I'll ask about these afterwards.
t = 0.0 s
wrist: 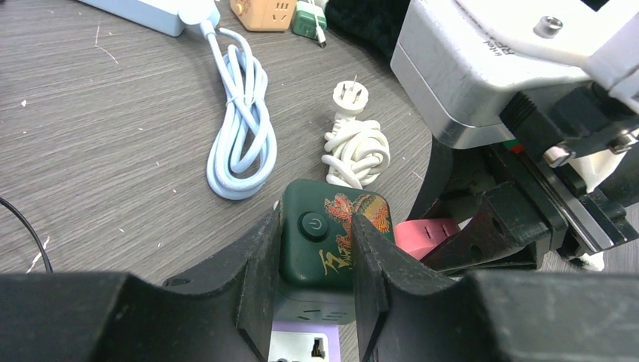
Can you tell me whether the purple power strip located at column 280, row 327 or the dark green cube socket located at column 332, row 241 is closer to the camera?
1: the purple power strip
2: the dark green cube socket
2
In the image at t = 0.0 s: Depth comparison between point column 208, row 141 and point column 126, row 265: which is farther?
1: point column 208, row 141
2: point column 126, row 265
1
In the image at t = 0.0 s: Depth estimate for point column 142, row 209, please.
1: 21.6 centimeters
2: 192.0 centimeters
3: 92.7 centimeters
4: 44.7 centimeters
1
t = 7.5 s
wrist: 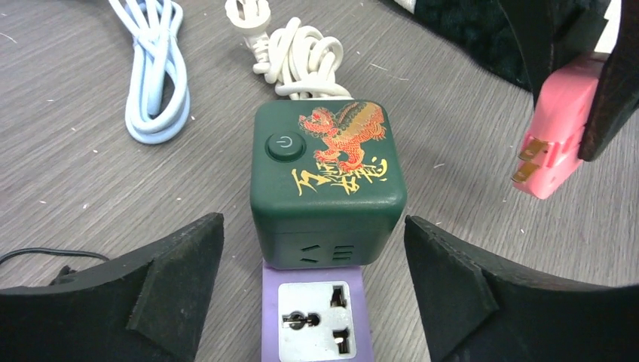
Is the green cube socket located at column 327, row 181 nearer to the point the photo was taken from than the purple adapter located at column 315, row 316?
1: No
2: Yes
2
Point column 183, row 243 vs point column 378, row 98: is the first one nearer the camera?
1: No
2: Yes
2
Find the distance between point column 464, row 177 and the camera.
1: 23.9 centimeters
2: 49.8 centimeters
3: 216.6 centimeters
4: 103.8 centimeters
1
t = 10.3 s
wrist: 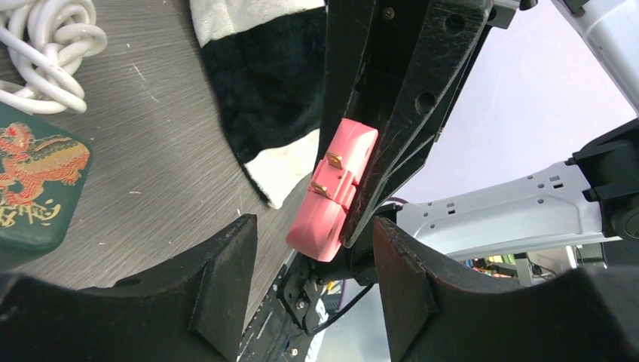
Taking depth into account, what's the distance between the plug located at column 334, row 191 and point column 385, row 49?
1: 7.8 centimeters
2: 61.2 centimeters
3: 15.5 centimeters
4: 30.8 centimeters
1
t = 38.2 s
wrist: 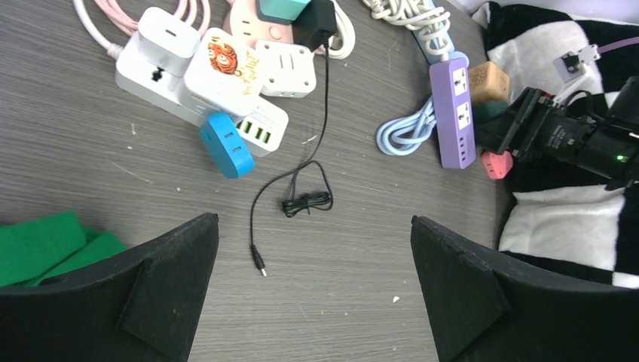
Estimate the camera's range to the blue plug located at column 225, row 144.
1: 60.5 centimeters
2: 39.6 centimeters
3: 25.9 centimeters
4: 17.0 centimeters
3
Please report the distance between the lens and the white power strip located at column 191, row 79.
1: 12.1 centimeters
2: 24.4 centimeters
2
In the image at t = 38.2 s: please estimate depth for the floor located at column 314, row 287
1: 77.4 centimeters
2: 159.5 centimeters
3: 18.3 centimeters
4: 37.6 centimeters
4
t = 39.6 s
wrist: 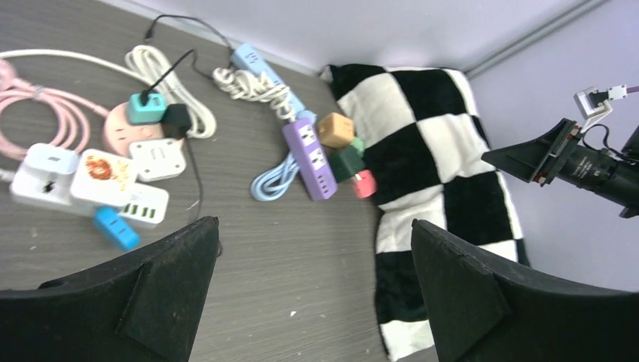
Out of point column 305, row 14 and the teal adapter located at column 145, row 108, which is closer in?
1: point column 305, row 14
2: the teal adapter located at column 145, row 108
2
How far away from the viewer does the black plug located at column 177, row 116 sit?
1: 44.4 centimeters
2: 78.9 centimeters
1
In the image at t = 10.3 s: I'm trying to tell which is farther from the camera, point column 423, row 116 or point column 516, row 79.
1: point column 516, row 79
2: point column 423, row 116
1
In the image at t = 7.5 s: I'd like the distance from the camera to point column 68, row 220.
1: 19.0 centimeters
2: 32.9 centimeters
1
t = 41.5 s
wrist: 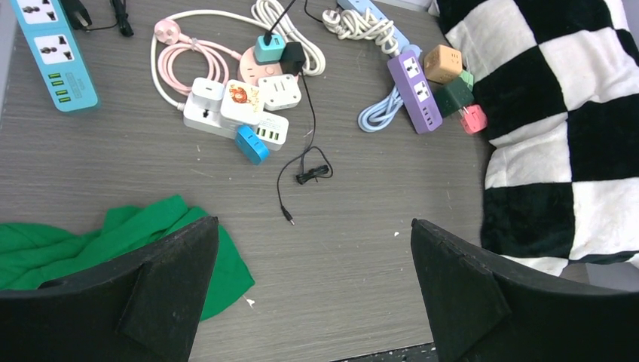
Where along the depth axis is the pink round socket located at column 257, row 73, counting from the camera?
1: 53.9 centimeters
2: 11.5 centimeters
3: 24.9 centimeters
1
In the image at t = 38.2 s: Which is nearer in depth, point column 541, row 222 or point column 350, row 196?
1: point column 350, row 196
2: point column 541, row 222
1
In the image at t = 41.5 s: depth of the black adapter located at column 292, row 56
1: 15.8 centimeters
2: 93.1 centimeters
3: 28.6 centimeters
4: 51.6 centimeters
4
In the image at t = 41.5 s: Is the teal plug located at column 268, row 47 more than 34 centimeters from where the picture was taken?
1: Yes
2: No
1
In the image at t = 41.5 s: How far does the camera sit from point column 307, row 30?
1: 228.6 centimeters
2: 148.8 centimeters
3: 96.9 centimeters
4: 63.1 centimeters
4
